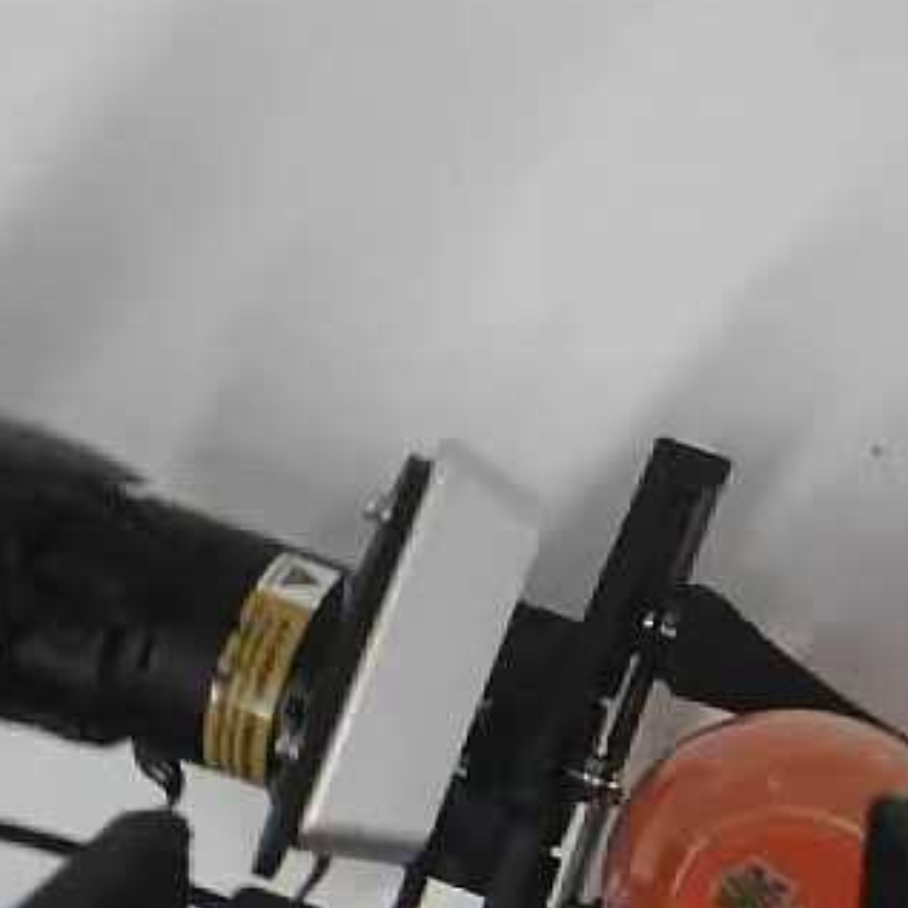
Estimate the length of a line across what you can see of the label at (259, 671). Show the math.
True size ≈ 5.1 cm
Opposite edges: (225, 769), (301, 556)
Apparent size = √((301 − 225)² + (769 − 556)²) = 226 px
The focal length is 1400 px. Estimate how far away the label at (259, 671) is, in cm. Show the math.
Distance from the camera = focal length × true size / apparent size = 1400 × 5.1 / 226 = 31.6 cm
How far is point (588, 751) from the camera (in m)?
0.299
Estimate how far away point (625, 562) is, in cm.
31.6
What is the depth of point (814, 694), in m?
0.305
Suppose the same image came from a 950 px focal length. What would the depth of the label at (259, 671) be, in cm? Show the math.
Distance from the camera = focal length × true size / apparent size = 950 × 5.1 / 226 = 21.4 cm
